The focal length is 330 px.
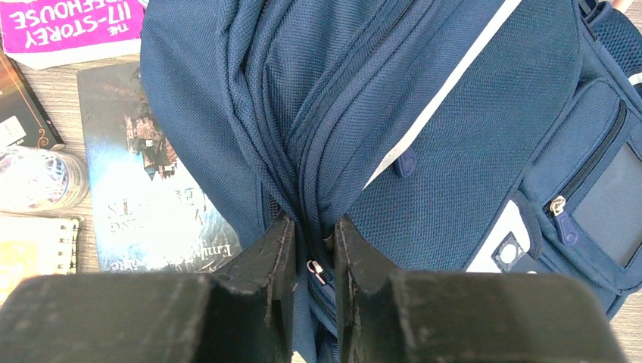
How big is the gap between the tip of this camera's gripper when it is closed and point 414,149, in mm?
79

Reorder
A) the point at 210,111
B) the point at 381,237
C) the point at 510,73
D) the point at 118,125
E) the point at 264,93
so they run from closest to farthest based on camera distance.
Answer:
the point at 264,93 < the point at 210,111 < the point at 381,237 < the point at 510,73 < the point at 118,125

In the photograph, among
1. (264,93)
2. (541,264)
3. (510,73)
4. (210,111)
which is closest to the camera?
(264,93)

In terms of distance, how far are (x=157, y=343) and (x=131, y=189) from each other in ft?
1.08

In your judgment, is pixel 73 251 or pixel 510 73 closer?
pixel 510 73

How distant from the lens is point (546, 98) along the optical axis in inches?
9.14

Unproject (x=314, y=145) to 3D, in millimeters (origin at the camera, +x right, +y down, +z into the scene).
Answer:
(-3, -14, 128)

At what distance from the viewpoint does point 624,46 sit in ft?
0.91

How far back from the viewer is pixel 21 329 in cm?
3.1

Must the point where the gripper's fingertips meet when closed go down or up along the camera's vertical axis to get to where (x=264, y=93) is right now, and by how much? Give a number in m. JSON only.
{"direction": "up", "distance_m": 0.052}

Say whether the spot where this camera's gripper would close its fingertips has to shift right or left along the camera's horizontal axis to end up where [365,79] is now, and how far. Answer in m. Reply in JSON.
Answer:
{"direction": "right", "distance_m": 0.020}

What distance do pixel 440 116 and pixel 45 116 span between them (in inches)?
15.06

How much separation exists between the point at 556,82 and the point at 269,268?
25.5 centimetres

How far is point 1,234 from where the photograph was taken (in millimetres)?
322

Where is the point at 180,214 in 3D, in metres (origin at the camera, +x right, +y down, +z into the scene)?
(-0.136, 0.030, 0.312)

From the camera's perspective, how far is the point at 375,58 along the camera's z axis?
0.13 m

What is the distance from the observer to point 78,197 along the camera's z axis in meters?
0.33

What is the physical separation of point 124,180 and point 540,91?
1.184ft

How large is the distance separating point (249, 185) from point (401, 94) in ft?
0.27

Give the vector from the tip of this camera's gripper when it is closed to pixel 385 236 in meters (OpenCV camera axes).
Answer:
(0.038, 0.013, 0.035)

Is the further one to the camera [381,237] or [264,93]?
[381,237]

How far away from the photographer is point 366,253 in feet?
0.31

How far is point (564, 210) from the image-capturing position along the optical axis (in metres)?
0.27

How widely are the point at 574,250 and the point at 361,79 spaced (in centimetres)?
27.1

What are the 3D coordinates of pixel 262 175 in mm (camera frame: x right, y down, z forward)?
(-24, -3, 129)

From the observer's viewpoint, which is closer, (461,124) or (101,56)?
(461,124)

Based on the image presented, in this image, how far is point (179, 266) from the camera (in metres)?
0.31
